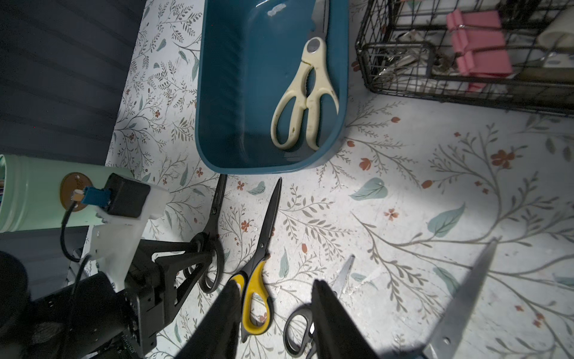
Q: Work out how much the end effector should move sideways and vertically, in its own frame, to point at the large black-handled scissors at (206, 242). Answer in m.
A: left by 0.101 metres / down by 0.113 metres
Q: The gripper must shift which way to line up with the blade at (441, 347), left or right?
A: right
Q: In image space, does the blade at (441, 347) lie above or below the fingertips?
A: below
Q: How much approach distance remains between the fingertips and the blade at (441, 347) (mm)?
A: approximately 22 millimetres
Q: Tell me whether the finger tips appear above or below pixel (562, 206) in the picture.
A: below
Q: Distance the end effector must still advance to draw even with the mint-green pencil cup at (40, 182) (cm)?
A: approximately 18.4 centimetres
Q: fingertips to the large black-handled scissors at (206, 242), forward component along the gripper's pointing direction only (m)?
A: approximately 0.148 metres
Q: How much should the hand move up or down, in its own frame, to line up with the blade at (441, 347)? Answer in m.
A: down by 0.092 metres
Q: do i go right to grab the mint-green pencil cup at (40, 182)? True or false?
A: false
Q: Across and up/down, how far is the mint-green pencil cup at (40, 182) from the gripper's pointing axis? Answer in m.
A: left by 0.337 metres / down by 0.047 metres
